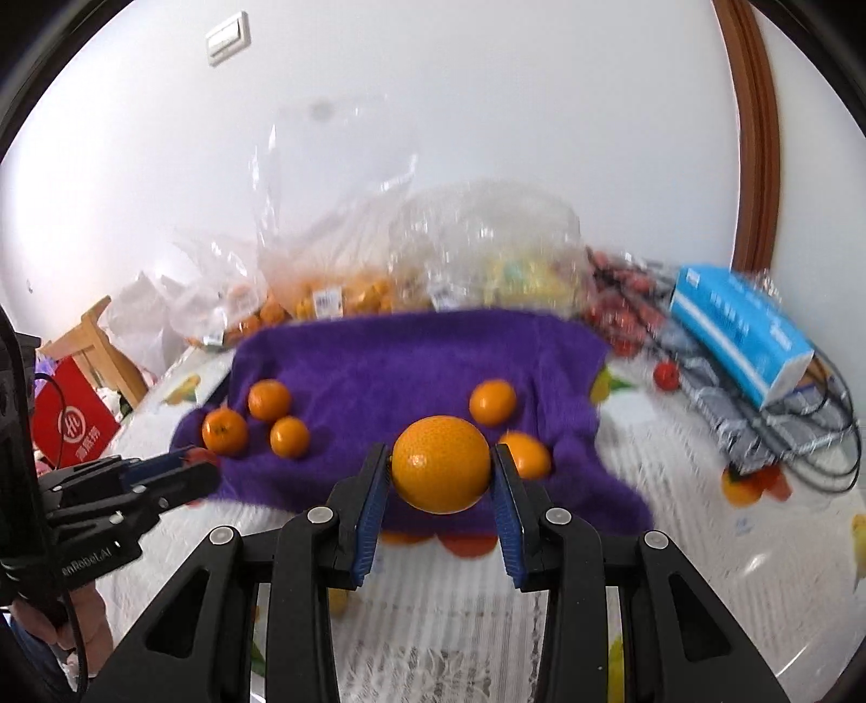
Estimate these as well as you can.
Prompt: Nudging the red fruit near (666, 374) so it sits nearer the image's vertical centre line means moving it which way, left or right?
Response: Left.

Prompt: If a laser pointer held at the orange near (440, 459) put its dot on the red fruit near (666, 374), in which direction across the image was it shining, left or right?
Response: Right.

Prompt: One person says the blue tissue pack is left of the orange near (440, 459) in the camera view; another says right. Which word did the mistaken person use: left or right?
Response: Left.

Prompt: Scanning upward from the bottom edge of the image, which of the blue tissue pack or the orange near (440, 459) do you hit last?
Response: The blue tissue pack.

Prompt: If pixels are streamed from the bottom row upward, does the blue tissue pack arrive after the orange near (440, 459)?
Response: Yes.

